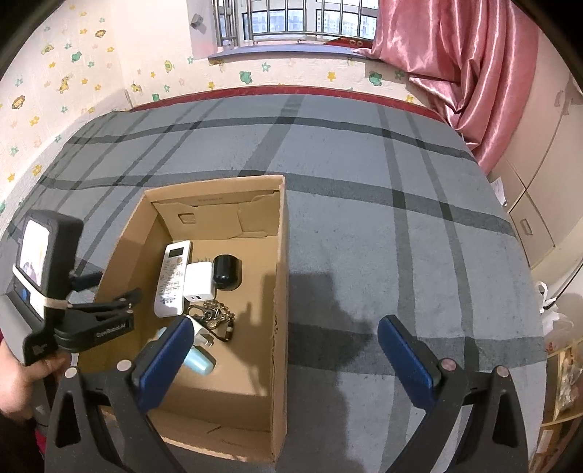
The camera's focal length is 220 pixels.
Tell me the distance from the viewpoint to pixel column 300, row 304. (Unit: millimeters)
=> Close to 292 millimeters.
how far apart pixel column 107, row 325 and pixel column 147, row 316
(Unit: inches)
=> Roughly 5 inches in a straight line.
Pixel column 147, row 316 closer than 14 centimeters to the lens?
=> No
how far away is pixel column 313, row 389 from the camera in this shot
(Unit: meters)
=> 0.23 meters or so.
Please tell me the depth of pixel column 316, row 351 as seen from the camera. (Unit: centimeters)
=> Estimated at 25 centimeters.
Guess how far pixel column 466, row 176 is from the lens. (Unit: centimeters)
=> Estimated at 45 centimeters.
